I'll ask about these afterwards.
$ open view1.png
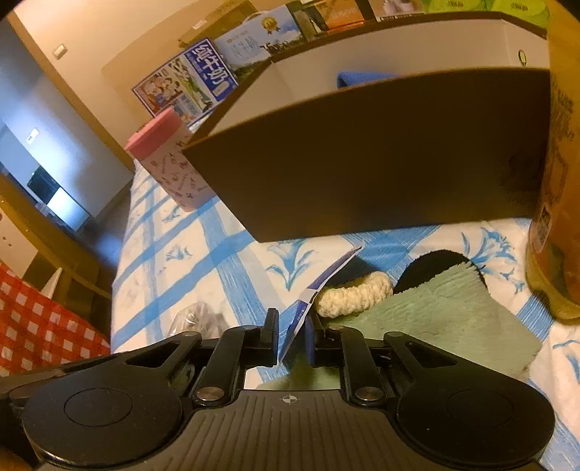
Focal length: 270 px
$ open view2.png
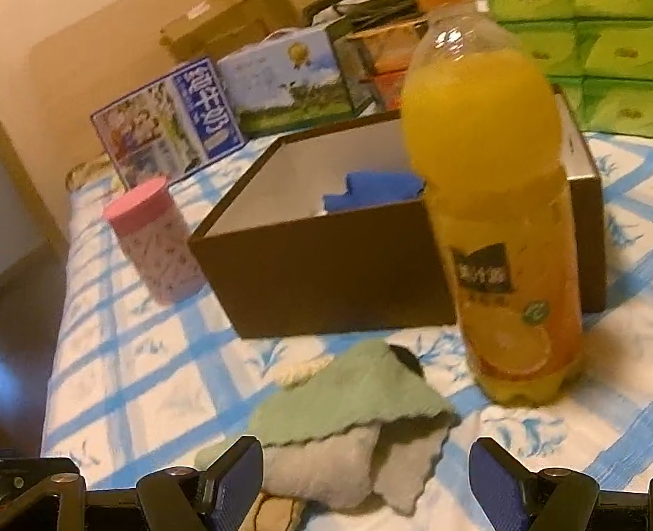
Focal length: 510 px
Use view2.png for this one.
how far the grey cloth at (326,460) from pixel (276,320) 7.4 inches or so.
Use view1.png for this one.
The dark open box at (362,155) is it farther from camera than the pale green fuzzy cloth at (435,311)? yes
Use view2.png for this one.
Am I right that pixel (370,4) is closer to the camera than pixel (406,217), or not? no
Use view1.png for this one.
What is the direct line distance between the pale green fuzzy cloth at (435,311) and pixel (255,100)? About 11.0 inches apart.
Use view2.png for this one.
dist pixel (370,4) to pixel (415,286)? I'd say 55.6 inches.
